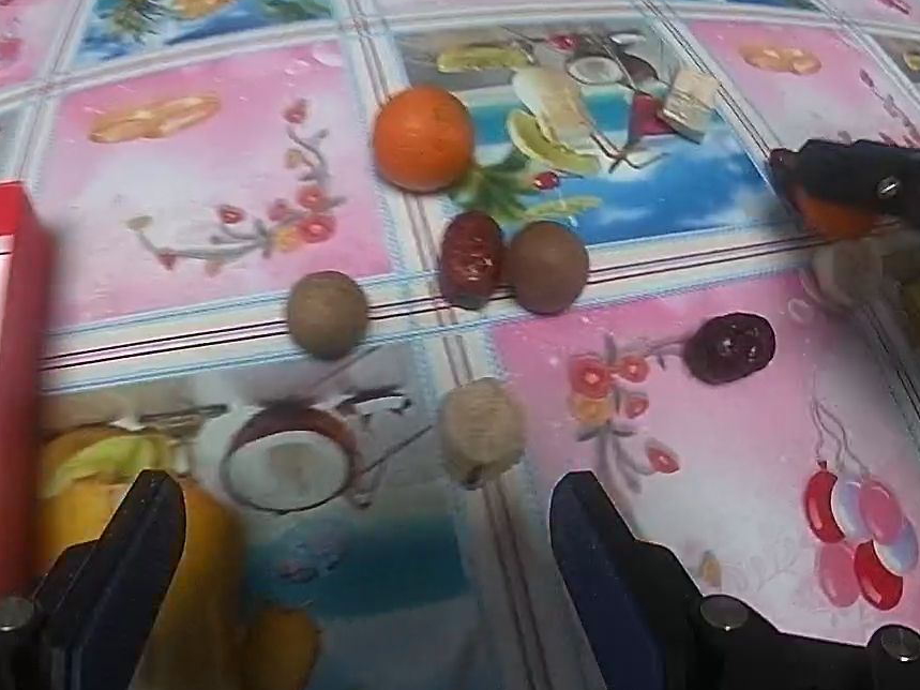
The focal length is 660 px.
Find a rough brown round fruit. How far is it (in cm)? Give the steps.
Location: (544, 256)
Opposite edges: (514, 235), (576, 297)
Span in pixels = √((576 − 514)² + (297 − 235)²) = 88 px
Real span ≈ 2.4 cm
Distance from the camera = focal length × real span / span in pixels = 660 × 2.4 / 88 = 18.0 cm
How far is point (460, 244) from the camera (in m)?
0.18
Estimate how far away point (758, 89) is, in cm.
24.8
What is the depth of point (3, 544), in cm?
12.7
